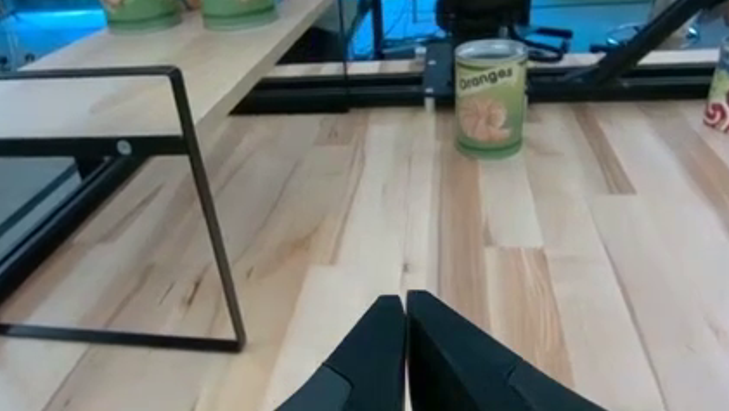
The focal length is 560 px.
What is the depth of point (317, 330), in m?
0.37
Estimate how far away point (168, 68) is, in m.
0.27
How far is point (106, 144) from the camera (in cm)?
29.2
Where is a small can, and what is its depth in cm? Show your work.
Location: (490, 59)
Edges: (491, 40), (491, 156)
Size in the image = 156 - 40 = 116 px
Actual size ≈ 10.9 cm
Distance = focal length · actual size / size in the image = 560 · 10.9 / 116 = 52.6 cm
